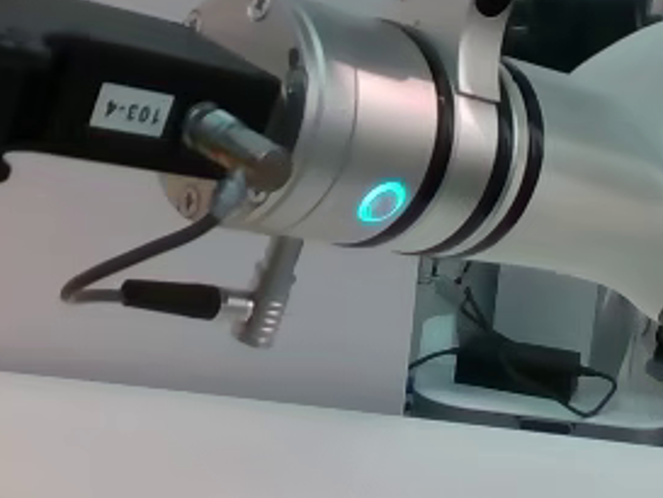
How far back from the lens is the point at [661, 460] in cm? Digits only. 69.0
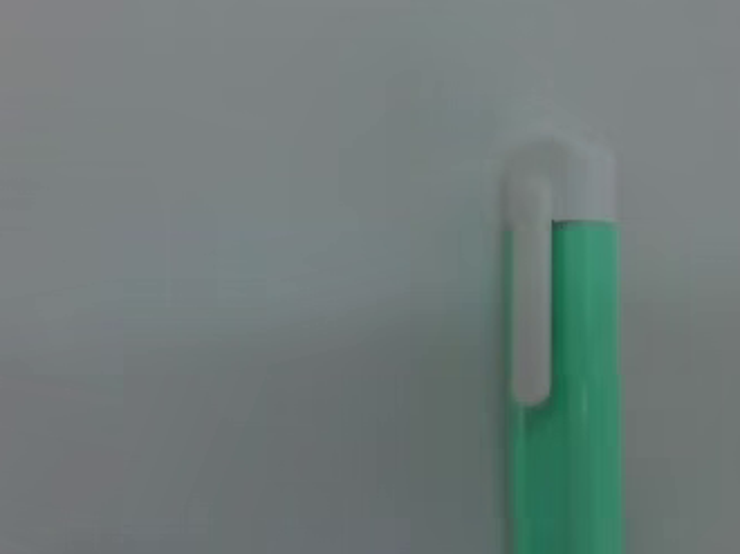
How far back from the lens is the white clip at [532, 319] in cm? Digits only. 19.6
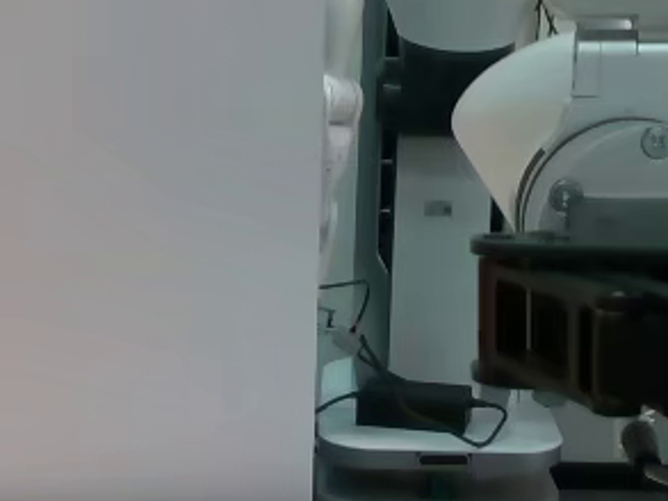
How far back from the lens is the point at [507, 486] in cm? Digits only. 234.5
